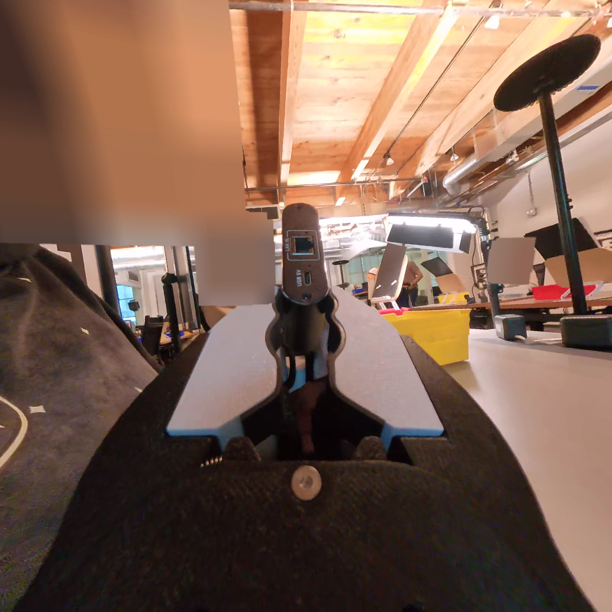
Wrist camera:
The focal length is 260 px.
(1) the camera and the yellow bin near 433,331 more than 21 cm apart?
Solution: yes
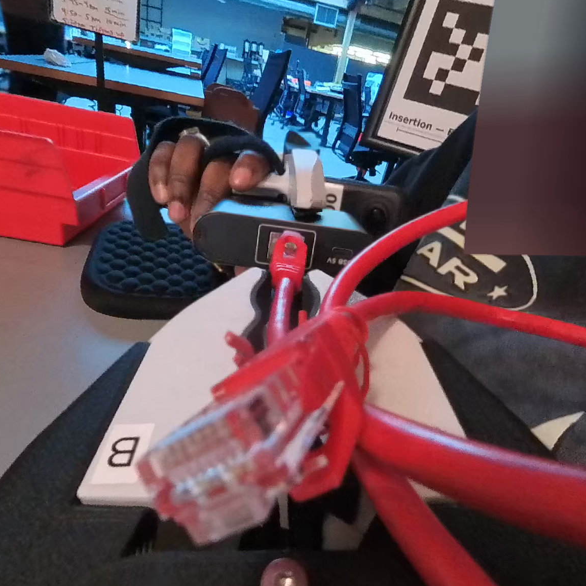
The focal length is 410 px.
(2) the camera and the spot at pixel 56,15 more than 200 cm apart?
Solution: no
